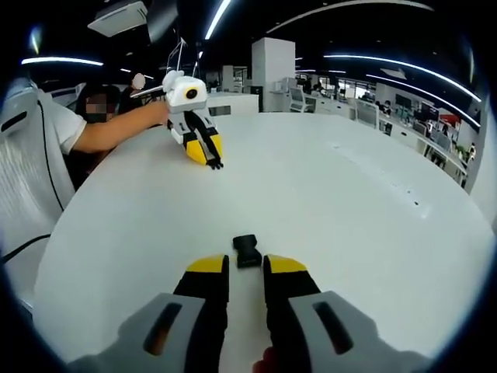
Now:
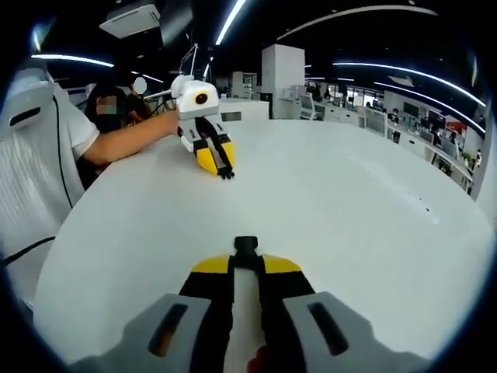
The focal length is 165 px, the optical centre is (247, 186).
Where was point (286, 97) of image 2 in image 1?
[276, 90]
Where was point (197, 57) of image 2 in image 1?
[184, 53]
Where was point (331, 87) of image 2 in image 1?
[322, 79]
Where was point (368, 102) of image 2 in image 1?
[360, 95]
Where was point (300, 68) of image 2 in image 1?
[291, 61]
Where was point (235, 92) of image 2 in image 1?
[226, 86]
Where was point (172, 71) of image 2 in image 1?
[161, 67]
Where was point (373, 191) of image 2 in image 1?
[356, 184]
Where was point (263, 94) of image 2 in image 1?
[254, 87]
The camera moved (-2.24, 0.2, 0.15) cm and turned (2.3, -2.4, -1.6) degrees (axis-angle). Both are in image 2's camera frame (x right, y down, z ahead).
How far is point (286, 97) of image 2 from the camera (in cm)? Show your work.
Match in image 1: (276, 90)
Lens distortion: too large to triangulate
Depth by eye ≈ 408.2 cm
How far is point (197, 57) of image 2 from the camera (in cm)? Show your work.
Match in image 1: (184, 53)
Lens distortion: too large to triangulate
Depth by eye ≈ 63.0 cm
